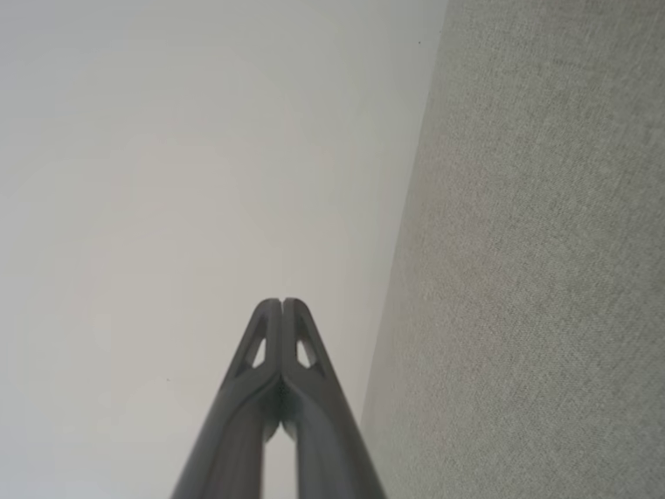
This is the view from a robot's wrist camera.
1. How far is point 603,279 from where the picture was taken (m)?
0.173
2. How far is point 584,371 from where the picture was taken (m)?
0.182
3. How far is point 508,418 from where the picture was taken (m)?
0.231
